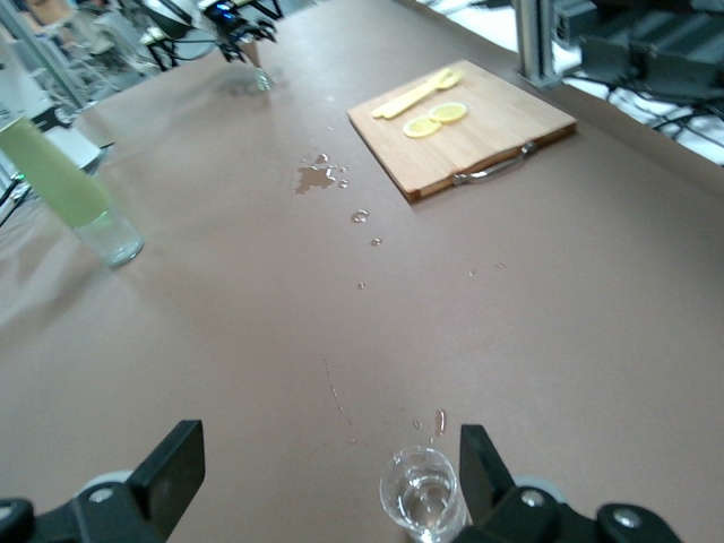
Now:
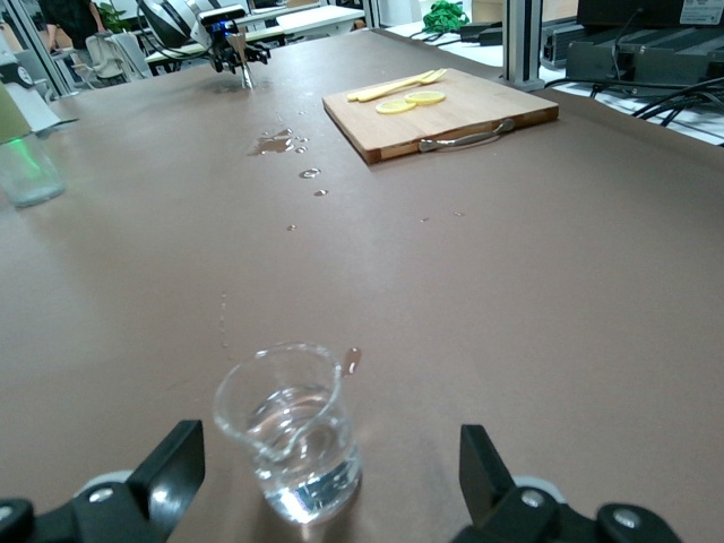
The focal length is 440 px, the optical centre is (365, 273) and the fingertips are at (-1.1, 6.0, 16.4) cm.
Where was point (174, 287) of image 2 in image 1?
[282, 354]
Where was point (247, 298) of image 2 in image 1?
[345, 363]
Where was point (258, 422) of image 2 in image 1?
[400, 496]
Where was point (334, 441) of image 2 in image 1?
[450, 500]
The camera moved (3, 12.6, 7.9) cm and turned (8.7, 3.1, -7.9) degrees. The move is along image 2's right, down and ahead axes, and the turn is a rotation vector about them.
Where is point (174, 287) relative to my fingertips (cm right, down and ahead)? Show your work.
Match in image 1: (282, 354)
Lens distortion: small
With the camera's turn undone = (282, 354) rotated by (-8.7, -3.1, 7.9) degrees = (238, 412)
Disparity in y = 412 - 287 = 125 px
Pixels from centre = 412 - 273 = 139 px
Depth = (focal length * move down - pixels from centre * move ahead) / disparity = (440 * 12.6 - 139 * 7.9) / 125 = (5544 - 1098.1) / 125 = 4445.9 / 125 = 35.6 cm
Right of the camera = (x - centre x) * depth / focal length = (174 - 365) * 35.6 / 440 = -15.5 cm
Down from the camera = (y - centre y) * depth / focal length = (287 - 273) * 35.6 / 440 = 1.1 cm
From the fingertips = (right, down, depth) - fingertips = (-15.5, 1.1, 35.6) - (-1.1, 6.0, 16.4) = (-14.4, -4.9, 19.2) cm
Between the fingers? no
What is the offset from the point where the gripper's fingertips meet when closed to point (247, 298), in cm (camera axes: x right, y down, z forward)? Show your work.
Match in image 1: (345, 363)
Lens distortion: small
With the camera's turn undone = (345, 363) rotated by (-8.7, -3.1, 7.9) degrees = (302, 430)
Disparity in y = 430 - 298 = 132 px
Pixels from centre = 430 - 273 = 157 px
Depth = (focal length * move down - pixels from centre * move ahead) / disparity = (440 * 12.6 - 157 * 7.9) / 132 = (5544 - 1240.3) / 132 = 4303.7 / 132 = 32.6 cm
Right of the camera = (x - centre x) * depth / focal length = (247 - 365) * 32.6 / 440 = -8.7 cm
Down from the camera = (y - centre y) * depth / focal length = (298 - 273) * 32.6 / 440 = 1.9 cm
From the fingertips = (right, down, depth) - fingertips = (-8.7, 1.9, 32.6) - (-1.1, 6.0, 16.4) = (-7.6, -4.1, 16.2) cm
Between the fingers? no
